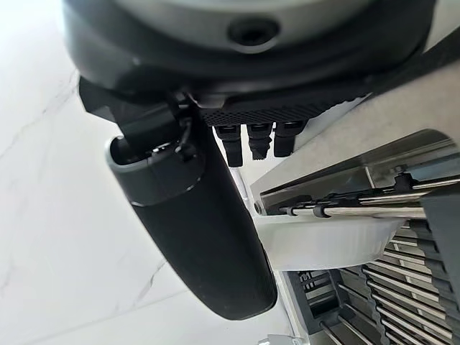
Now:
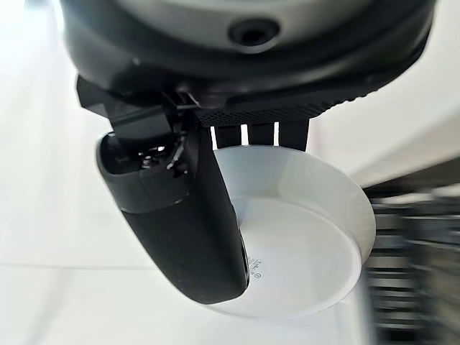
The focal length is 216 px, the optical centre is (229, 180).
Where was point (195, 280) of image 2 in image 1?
on the gripper
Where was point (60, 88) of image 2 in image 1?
out of view
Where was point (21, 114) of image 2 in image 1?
out of view
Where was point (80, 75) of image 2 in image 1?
on the gripper
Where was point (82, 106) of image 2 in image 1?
on the gripper
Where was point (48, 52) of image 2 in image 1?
out of view
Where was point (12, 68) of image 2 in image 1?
out of view
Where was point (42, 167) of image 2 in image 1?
out of view
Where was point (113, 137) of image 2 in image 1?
on the gripper
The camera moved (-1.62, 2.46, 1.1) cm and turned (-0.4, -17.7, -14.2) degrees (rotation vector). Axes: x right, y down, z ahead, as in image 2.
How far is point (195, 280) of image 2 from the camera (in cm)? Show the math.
Match in image 1: it moves with the camera, so can't triangulate
Depth by eye ≈ 8.6 cm
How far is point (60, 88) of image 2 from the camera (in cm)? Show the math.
Match in image 1: out of view, so can't triangulate
Depth by eye ≈ 68.2 cm
